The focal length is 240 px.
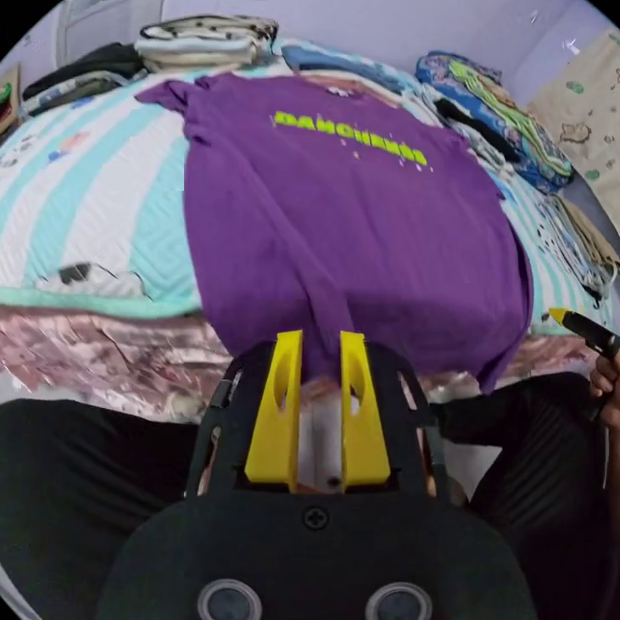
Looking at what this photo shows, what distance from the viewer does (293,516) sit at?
4.2 centimetres

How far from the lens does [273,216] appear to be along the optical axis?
252 millimetres

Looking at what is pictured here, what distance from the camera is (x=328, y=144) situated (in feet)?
1.18

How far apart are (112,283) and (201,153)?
0.21m

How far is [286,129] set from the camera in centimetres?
35.4

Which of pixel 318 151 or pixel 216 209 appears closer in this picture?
pixel 216 209

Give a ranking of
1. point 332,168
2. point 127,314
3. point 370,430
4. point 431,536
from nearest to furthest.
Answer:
point 431,536 → point 370,430 → point 127,314 → point 332,168

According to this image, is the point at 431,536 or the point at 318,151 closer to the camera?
the point at 431,536

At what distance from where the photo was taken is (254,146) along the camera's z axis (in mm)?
308

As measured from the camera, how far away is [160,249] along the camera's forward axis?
0.736 ft

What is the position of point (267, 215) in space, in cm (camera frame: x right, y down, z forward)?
(-4.7, -10.5, 25.3)

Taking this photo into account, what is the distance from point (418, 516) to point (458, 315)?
1.045 feet

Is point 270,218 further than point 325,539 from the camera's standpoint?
Yes

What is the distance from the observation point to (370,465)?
0.06 meters

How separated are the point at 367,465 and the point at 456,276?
1.077 feet

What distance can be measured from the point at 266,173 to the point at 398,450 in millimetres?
332

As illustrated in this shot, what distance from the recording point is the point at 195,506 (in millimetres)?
43

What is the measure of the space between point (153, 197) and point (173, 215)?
4.3cm

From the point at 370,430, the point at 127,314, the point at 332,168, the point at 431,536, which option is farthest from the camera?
the point at 332,168

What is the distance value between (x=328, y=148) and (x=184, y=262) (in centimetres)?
30.0

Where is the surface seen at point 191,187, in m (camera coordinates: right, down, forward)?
(-0.143, -0.150, 0.249)

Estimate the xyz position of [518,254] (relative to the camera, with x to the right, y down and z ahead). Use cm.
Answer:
(43.1, -12.7, 37.4)

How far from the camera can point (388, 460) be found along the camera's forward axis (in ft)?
0.20
